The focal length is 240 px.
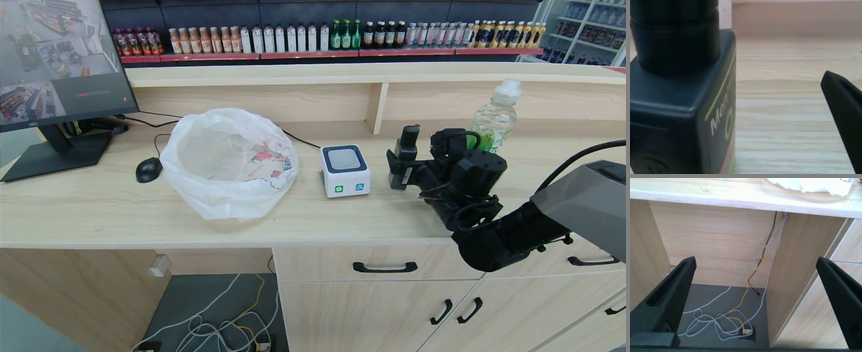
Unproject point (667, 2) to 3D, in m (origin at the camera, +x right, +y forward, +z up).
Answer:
(-0.021, 0.062, 0.023)

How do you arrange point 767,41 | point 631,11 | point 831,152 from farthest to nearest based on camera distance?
1. point 767,41
2. point 831,152
3. point 631,11

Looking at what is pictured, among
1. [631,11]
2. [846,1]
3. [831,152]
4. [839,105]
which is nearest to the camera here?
[631,11]

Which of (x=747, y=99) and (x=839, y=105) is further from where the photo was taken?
(x=747, y=99)

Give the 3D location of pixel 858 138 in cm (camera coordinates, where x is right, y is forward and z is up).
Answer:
(4.3, 9.8, -2.0)

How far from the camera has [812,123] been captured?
0.20 metres

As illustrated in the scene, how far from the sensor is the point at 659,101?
0.07 metres

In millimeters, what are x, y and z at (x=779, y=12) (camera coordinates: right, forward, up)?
(50, 377, 115)

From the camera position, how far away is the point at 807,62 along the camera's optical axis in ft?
0.89

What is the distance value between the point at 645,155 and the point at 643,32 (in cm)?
4.1

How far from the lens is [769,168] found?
16.8cm

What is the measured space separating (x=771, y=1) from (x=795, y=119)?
0.884 feet

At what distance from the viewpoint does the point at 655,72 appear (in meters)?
0.08

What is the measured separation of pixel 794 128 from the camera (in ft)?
0.65

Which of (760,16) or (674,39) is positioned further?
(760,16)

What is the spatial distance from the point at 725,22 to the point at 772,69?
0.370ft

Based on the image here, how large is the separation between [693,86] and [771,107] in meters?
0.15

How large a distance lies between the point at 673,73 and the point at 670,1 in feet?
0.08

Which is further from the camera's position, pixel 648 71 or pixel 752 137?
pixel 752 137

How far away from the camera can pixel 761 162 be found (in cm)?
17.2

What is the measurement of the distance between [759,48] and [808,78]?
74 mm

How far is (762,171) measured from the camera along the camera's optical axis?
16.6cm

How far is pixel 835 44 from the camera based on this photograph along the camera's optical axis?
0.30m
